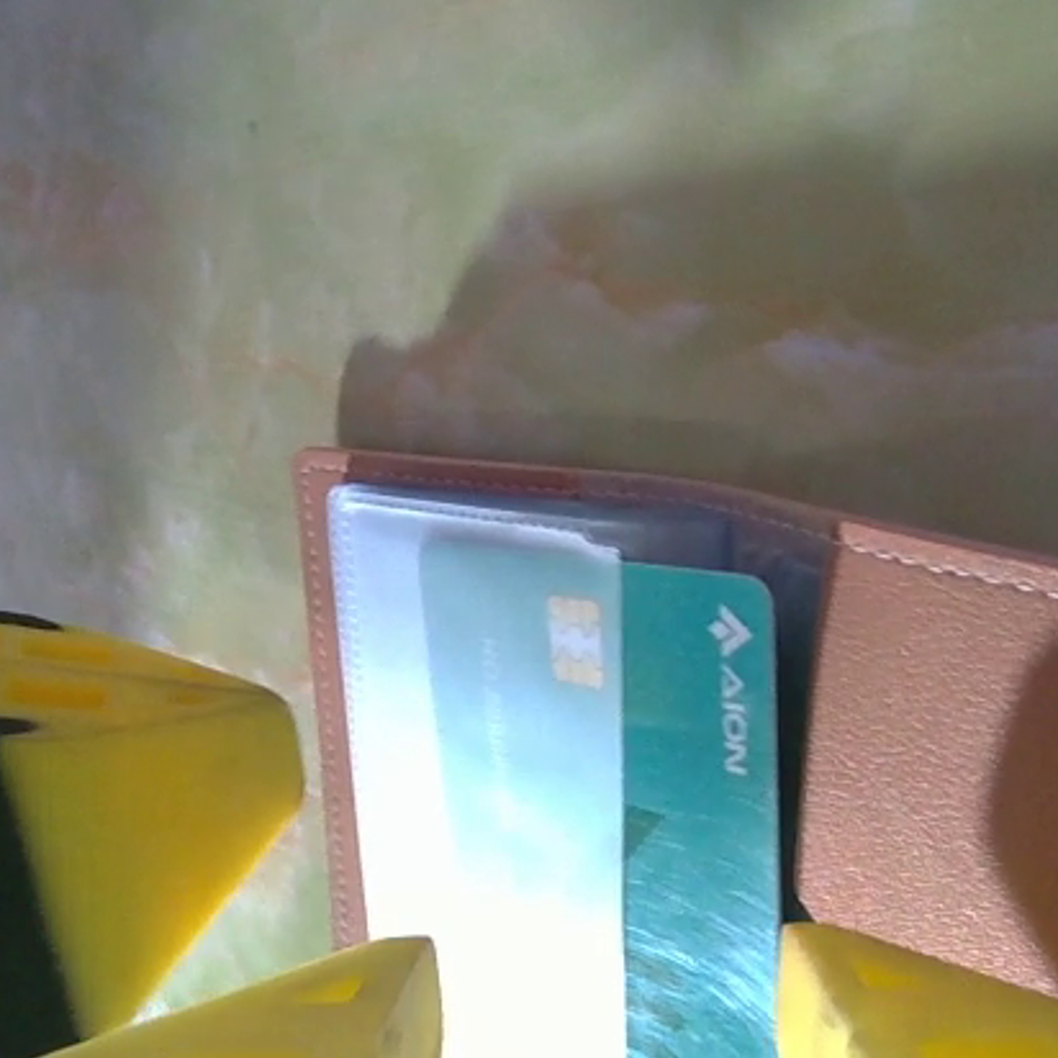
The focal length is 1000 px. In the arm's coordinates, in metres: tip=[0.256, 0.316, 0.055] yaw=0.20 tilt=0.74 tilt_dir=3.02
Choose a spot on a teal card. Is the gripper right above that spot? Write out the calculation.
Teal card: pixel (699, 866)
Going straight down, the gripper lands at: (755, 873)
Error right in the picture: about -0.007 m
Error up in the picture: about -0.002 m
Picture right, in the arm's axes = (cos(yaw), sin(yaw)) = (cos(0.20), sin(0.20)) = (0.980, 0.199)
Picture up, in the arm's axes = (-sin(yaw), cos(yaw)) = (-0.199, 0.980)
Move = error right * picture right + error up * picture up = -0.007 * (0.980, 0.199) + (-0.002) * (-0.199, 0.980) = (-0.006, -0.003) m
New position = tip + move = (0.256, 0.316) + (-0.006, -0.003) = (0.250, 0.313) m
Length of the move = sqrt((-0.006)^2 + (-0.003)^2) = 0.007 m
Lined up (within 0.02 m)? 0.007 < 0.02, so yes
